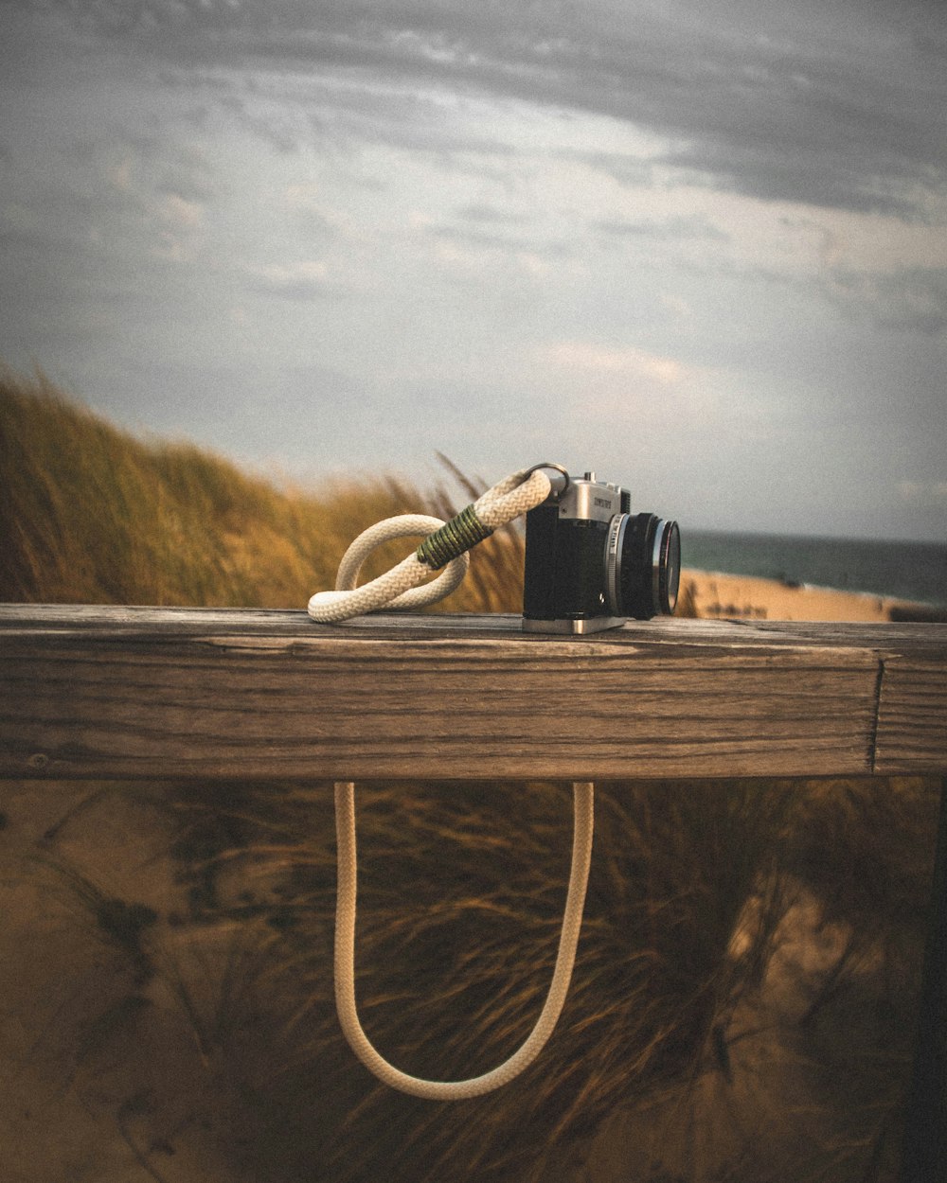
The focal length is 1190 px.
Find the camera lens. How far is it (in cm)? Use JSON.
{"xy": [642, 566], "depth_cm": 59.8}
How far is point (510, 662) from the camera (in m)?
0.532
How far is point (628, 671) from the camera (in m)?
0.540
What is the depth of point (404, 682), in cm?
53.0
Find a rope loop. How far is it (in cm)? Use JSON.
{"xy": [550, 997], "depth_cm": 64.4}
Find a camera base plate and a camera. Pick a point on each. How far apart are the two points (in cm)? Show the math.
Camera base plate: at (573, 625), depth: about 58.0 cm
Camera: at (596, 558), depth: about 59.3 cm
Difference across the image: about 3.5 cm
Depth difference = 59.3 - 58.0 = 1.3 cm
Total distance = sqrt(difference across the image^2 + depth difference^2) = sqrt(3.5^2 + 1.3^2) = 3.7 cm
